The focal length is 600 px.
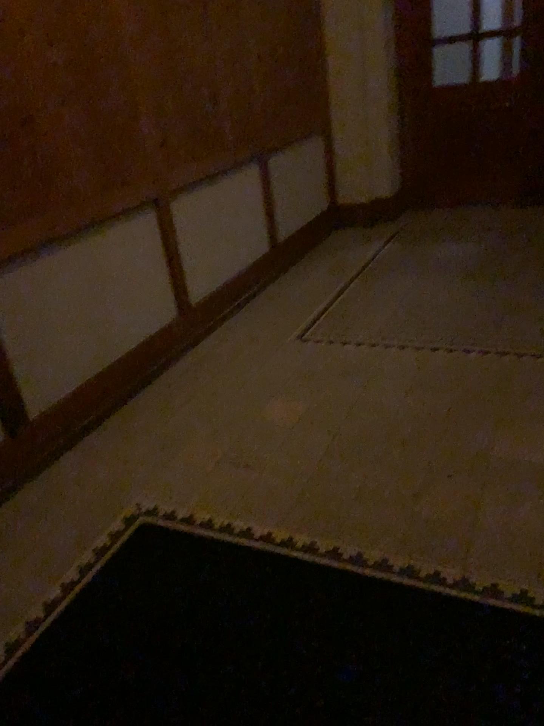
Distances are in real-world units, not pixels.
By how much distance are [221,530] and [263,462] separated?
40 cm

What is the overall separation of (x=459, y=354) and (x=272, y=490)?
4.27 ft

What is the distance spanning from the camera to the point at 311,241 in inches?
196

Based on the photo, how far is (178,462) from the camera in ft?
8.03

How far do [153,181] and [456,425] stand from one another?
191 cm

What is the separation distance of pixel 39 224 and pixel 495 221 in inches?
150

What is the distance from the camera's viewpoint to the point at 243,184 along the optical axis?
3.98 metres

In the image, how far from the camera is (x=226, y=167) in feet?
12.3

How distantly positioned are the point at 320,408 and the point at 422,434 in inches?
18.7

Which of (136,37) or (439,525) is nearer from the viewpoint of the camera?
(439,525)

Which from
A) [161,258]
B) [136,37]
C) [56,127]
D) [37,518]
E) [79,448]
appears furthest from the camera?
[161,258]

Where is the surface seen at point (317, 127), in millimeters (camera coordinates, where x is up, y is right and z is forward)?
(1880, 386, 4992)

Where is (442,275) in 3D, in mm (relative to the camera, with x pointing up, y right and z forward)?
(529, 1133, 3992)

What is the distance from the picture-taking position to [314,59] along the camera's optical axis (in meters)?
4.82

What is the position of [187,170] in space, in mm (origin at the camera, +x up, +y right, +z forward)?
(1030, -466, 3363)

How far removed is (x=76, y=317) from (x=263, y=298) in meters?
1.57

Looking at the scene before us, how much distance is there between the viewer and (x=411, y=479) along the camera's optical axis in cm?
218

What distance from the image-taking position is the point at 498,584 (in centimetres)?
171

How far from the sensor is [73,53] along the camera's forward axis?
2.52 m

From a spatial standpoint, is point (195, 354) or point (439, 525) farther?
point (195, 354)

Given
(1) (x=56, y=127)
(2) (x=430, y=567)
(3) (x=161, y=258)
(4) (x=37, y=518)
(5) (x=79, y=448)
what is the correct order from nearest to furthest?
(2) (x=430, y=567) < (4) (x=37, y=518) < (1) (x=56, y=127) < (5) (x=79, y=448) < (3) (x=161, y=258)

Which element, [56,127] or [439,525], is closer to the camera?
[439,525]

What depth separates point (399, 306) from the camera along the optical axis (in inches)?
142
